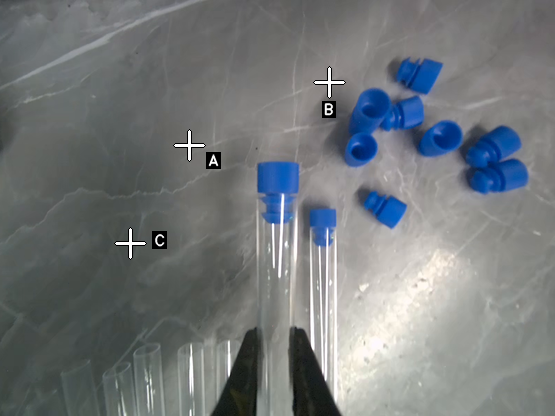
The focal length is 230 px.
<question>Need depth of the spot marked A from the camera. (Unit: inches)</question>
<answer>6.2 inches</answer>
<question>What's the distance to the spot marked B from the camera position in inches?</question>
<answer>5.7 inches</answer>
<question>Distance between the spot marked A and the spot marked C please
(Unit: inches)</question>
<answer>2.9 inches</answer>
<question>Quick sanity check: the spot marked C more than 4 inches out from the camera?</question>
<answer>yep</answer>
